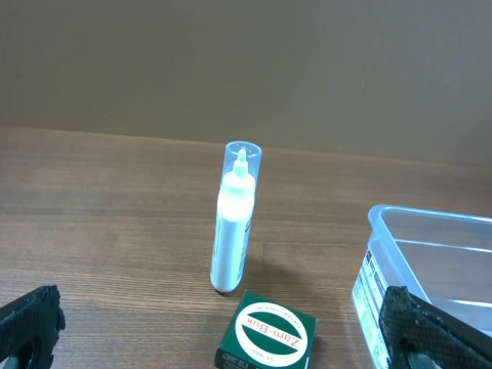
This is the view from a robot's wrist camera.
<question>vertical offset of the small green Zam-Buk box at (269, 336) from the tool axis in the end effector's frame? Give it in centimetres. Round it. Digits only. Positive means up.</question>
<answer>-14</answer>
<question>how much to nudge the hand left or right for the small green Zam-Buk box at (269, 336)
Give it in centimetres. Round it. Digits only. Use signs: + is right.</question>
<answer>4</answer>
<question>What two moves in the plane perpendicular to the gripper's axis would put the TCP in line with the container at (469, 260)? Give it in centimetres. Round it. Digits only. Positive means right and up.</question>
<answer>23, -13</answer>
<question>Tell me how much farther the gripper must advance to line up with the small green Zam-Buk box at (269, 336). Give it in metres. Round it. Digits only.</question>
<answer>0.11</answer>
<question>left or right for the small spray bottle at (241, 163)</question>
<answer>right</answer>
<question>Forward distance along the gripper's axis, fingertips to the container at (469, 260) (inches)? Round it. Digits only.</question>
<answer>7</answer>
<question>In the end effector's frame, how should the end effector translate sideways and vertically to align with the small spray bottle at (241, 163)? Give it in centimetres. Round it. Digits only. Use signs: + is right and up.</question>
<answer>2, -3</answer>
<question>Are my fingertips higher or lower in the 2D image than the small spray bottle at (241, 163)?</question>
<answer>lower</answer>
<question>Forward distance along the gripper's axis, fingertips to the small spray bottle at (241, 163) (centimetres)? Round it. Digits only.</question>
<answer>18</answer>
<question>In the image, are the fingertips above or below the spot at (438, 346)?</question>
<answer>above</answer>
